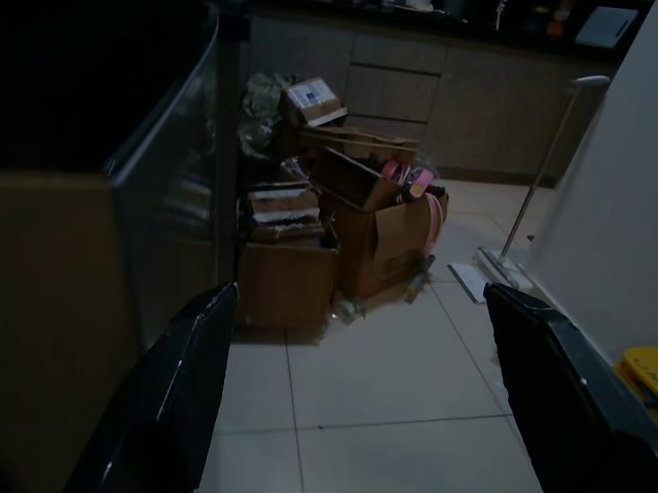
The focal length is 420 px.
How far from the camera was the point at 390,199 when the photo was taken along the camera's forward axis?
1100 mm

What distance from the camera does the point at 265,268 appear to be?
98.5 cm

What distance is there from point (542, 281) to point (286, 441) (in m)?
0.924

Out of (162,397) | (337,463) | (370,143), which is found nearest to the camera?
(162,397)

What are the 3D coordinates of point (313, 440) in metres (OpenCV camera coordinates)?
(-0.041, 0.410, 0.874)

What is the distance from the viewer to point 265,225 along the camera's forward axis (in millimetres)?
963

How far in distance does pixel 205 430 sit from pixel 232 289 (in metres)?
0.035

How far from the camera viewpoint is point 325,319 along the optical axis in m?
1.100

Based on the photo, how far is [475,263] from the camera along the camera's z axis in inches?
59.69

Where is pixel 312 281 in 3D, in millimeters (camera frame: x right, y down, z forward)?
(-50, 90, 1018)

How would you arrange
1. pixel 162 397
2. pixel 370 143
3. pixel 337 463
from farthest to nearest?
pixel 370 143, pixel 337 463, pixel 162 397

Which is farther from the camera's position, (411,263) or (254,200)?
(411,263)

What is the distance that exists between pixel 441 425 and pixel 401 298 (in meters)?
0.450

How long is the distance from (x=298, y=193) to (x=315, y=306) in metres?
0.287

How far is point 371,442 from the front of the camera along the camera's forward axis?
34.90 inches

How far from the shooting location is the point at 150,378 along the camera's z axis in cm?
7.1

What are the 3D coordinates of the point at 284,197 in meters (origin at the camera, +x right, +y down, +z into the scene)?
(-0.114, -0.111, 0.986)

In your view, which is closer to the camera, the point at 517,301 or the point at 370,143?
the point at 517,301

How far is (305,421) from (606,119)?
1.066 metres

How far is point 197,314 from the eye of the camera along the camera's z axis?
0.286 feet

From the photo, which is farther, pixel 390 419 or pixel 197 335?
pixel 390 419

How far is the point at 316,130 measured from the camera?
1.217 metres

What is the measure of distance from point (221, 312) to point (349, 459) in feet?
2.838
